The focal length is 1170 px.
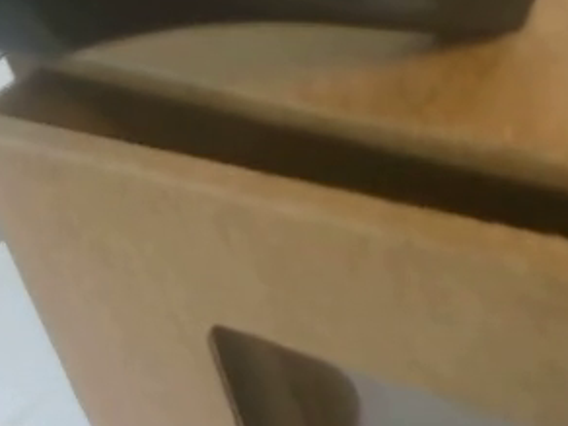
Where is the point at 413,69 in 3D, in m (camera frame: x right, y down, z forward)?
(0.019, -0.021, 0.174)

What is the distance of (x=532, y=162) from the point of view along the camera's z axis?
15.2 cm

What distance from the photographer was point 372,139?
0.550ft

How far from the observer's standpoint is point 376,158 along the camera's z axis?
16.9cm

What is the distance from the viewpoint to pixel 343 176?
17.6 centimetres

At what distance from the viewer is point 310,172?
7.06 inches

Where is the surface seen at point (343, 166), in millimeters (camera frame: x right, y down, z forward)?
(9, -7, 174)

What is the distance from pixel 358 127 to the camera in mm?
169

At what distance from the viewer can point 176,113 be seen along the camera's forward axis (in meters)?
0.182

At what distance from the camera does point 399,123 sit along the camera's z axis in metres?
0.165

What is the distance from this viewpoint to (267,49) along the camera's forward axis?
187 mm

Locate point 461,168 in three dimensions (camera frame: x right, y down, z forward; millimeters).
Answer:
(24, -6, 160)
